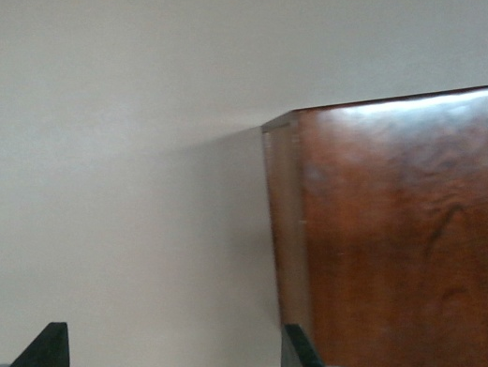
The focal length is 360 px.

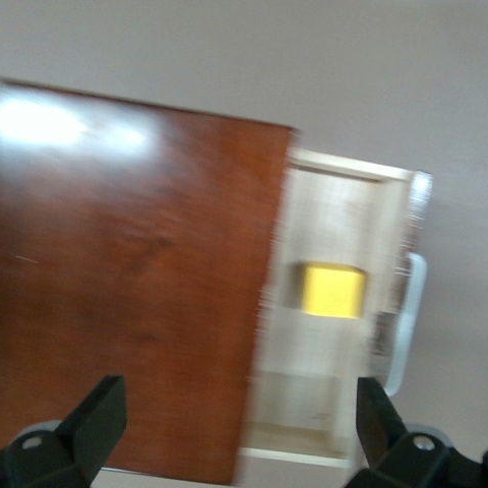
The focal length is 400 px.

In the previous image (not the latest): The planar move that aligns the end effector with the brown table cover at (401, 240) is 221 mm to the right and 9 mm up.
